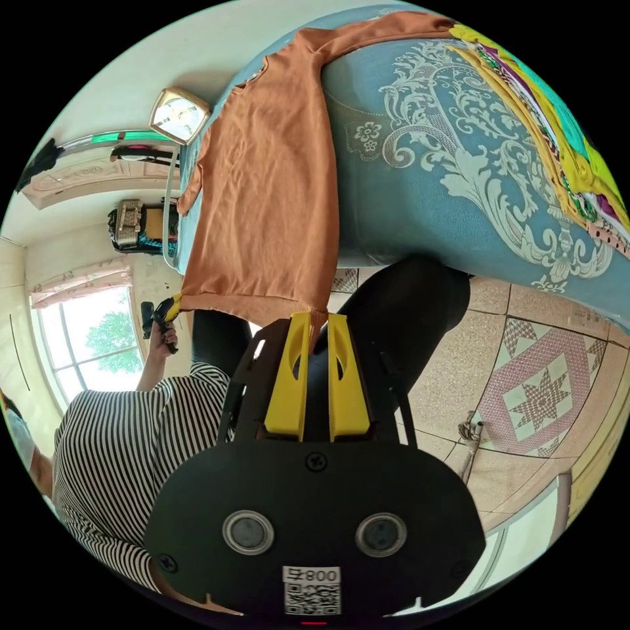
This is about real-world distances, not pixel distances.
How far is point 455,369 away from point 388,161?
92.1 centimetres

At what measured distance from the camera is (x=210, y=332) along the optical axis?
520 mm

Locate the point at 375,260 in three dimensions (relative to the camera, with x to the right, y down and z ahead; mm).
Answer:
(96, -98, 285)

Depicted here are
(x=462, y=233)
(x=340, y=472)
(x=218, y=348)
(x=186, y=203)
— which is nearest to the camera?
(x=340, y=472)

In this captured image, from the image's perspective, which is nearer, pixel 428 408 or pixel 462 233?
pixel 462 233

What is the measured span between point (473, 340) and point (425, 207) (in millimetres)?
786

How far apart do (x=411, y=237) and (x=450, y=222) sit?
0.056m

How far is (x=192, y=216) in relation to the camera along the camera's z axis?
0.765 metres

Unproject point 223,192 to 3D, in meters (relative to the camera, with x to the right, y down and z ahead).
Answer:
(-0.298, -0.405, 0.459)

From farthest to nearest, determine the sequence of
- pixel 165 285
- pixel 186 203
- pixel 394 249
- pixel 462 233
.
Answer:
pixel 165 285
pixel 186 203
pixel 394 249
pixel 462 233

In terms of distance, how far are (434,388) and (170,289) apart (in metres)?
4.176

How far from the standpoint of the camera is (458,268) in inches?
8.75

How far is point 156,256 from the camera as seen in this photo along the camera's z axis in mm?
2524

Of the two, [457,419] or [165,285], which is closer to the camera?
[457,419]

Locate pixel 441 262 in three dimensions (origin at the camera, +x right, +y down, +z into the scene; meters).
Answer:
(0.179, -0.083, 0.222)

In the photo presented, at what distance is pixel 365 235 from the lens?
0.248 meters

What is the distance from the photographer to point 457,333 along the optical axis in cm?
71.1

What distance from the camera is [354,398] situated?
0.069 metres

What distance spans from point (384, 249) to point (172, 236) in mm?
3307

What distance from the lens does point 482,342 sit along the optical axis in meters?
0.628

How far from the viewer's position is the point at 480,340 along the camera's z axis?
2.079 ft

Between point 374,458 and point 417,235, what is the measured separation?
24.8 cm

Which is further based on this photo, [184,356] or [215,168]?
[184,356]
